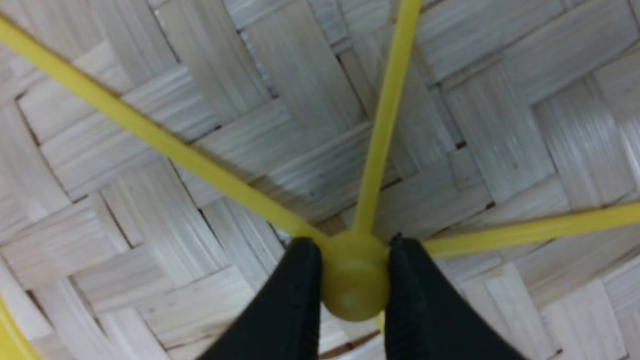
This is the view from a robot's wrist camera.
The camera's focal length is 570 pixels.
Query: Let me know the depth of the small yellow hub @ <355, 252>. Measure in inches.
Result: about 4.2 inches
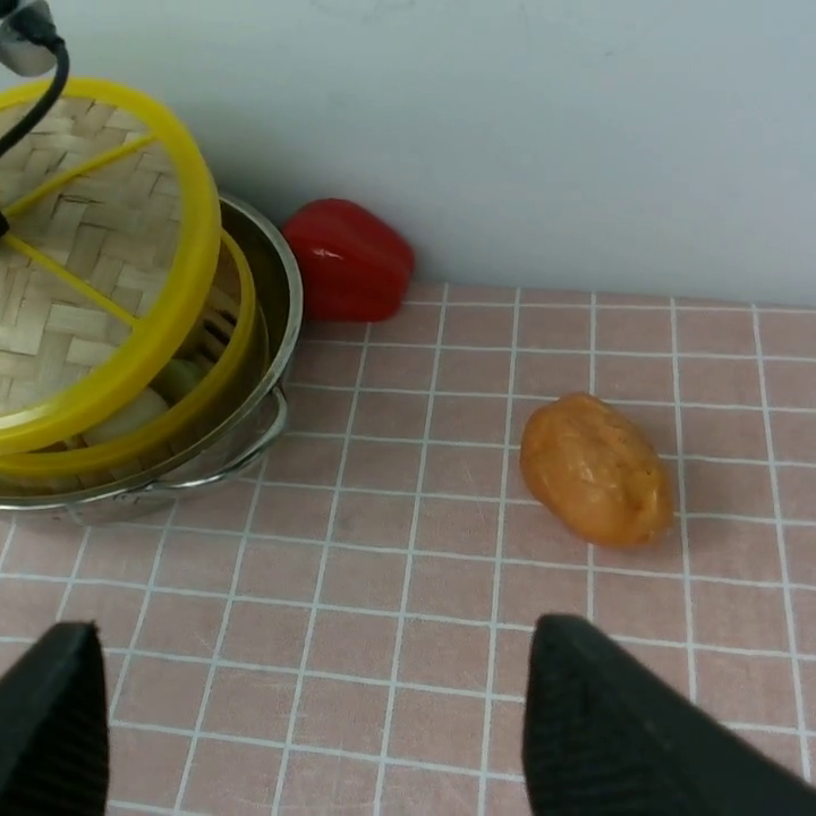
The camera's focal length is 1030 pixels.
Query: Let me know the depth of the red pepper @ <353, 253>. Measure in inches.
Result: about 25.7 inches
